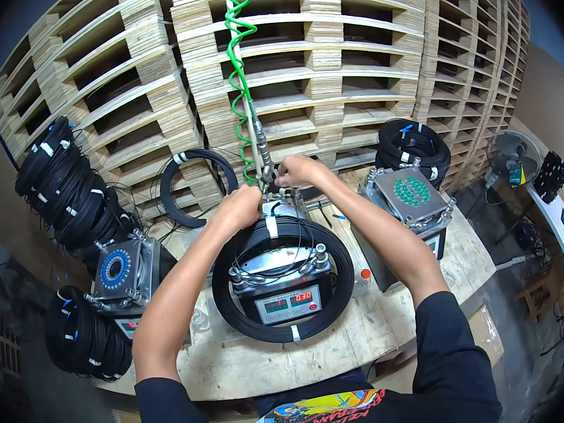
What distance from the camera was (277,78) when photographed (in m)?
0.66

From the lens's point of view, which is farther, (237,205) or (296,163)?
(296,163)

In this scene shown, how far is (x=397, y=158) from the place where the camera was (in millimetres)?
699

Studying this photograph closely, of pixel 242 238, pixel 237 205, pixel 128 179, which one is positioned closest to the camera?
pixel 237 205

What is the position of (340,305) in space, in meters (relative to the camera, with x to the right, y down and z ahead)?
(0.137, 0.217, 0.455)

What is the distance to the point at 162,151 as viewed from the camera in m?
0.84

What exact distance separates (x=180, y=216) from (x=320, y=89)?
75.1 centimetres

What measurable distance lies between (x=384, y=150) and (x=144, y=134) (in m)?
0.97

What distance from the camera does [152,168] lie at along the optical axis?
2.694ft

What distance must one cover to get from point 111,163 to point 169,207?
347mm

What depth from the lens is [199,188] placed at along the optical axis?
3.111ft

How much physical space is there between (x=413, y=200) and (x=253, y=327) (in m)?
0.50

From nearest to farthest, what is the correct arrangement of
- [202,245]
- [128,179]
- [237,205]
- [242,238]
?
1. [202,245]
2. [237,205]
3. [242,238]
4. [128,179]

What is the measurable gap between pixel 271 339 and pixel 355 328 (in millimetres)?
267

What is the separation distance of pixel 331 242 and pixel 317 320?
20.1 cm

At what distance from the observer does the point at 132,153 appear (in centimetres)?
70.3

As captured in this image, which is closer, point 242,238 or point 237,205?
point 237,205

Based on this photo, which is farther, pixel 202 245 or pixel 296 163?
pixel 296 163

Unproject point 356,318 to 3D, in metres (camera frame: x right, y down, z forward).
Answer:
(0.227, 0.324, 0.570)

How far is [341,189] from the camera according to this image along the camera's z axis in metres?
0.36

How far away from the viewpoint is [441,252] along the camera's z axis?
530 mm

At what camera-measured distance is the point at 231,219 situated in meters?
0.35

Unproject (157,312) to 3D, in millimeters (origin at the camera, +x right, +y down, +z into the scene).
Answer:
(-168, 138, 235)
